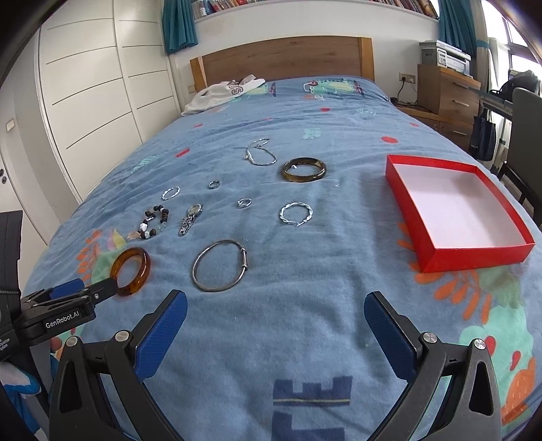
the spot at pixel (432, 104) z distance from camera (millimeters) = 1097
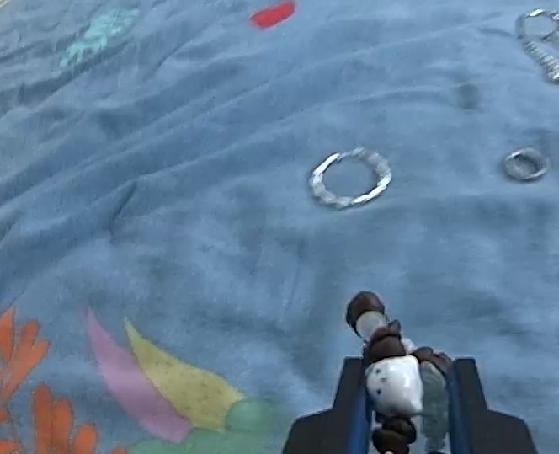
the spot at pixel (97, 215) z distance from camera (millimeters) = 282
